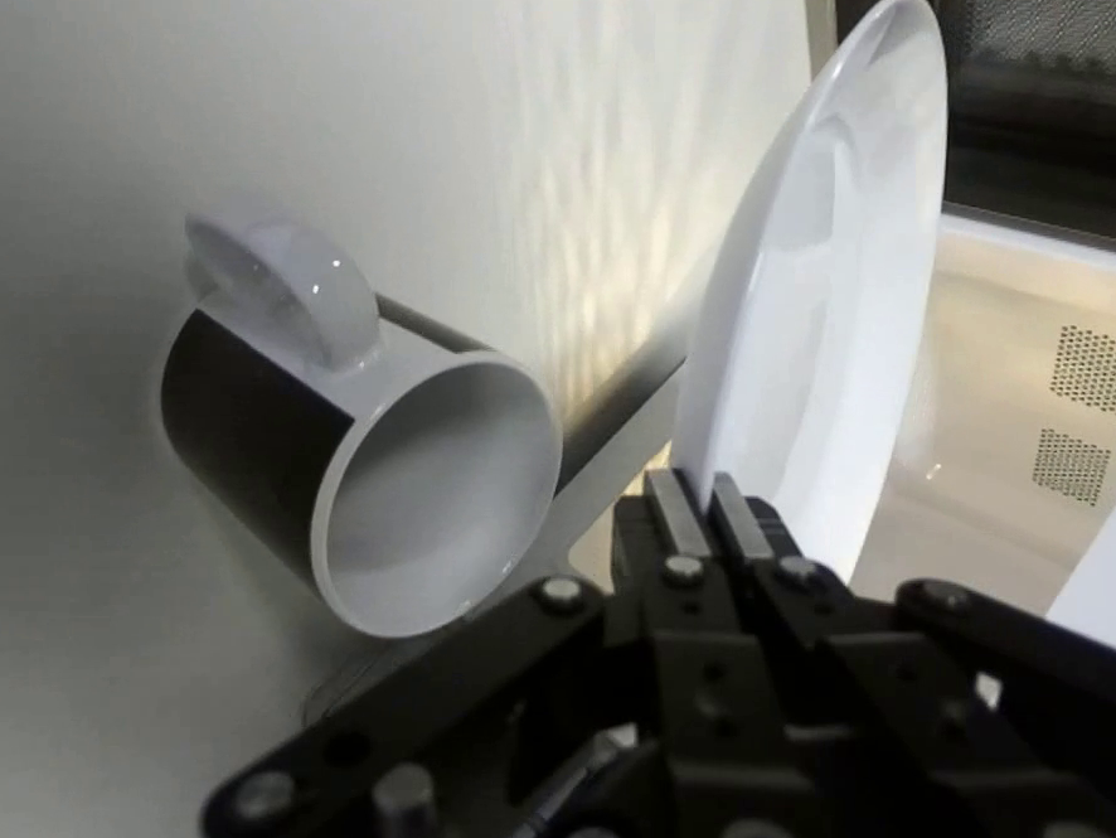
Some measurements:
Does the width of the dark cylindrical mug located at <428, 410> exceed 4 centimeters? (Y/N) Y.
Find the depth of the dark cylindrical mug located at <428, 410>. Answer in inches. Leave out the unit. 10.7
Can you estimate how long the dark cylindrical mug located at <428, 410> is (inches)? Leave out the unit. 5.0
